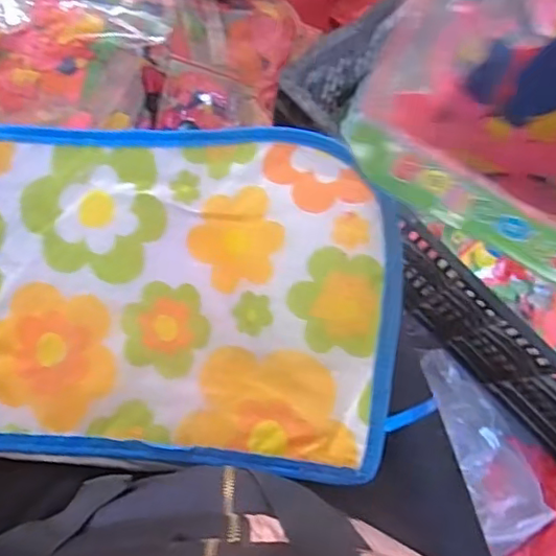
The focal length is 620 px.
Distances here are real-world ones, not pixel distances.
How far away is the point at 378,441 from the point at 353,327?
64 millimetres

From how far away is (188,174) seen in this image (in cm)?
38.1

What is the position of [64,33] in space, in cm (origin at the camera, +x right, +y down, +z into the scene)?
(-26.8, -30.6, 78.2)

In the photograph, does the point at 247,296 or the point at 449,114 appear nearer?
the point at 449,114

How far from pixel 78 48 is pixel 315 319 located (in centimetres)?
58.7

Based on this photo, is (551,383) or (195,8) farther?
(195,8)

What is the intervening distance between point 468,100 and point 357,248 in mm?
100

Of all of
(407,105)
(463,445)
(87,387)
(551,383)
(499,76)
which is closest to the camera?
(499,76)

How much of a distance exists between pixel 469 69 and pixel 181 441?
0.823 ft

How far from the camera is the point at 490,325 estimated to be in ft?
2.16

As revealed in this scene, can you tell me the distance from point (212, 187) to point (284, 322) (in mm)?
93

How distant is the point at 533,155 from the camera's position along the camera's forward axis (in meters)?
0.29

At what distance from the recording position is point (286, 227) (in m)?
0.36

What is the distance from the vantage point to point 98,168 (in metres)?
0.38

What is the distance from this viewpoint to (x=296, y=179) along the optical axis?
14.48 inches

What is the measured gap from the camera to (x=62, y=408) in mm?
356

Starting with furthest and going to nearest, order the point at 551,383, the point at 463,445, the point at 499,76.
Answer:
the point at 463,445, the point at 551,383, the point at 499,76

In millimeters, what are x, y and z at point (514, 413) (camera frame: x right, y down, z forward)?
(297, 170, 789)

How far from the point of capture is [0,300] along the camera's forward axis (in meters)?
0.36

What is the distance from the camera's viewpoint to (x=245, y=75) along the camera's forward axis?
882mm

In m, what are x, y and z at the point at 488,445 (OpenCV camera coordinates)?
(0.252, 0.201, 0.751)

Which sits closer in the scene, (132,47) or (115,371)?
(115,371)

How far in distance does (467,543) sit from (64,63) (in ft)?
2.30
